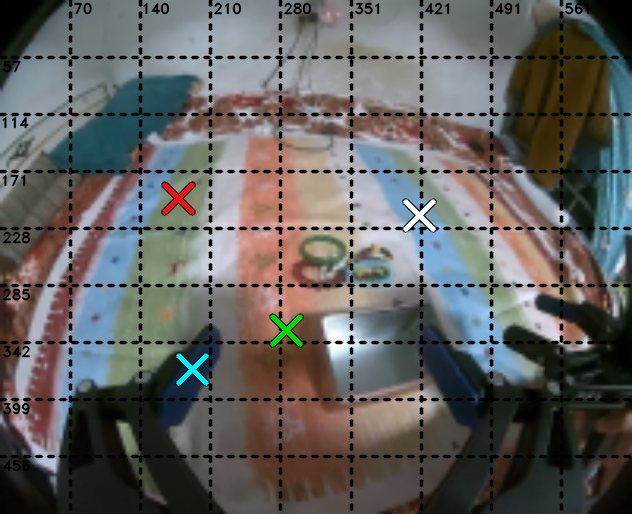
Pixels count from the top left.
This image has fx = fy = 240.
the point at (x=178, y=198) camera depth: 42.4 cm
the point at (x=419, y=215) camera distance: 50.5 cm
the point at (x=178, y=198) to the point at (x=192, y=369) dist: 45.1 cm
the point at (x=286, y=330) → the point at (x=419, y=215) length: 38.8 cm
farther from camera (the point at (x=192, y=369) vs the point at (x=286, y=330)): The point at (x=286, y=330)
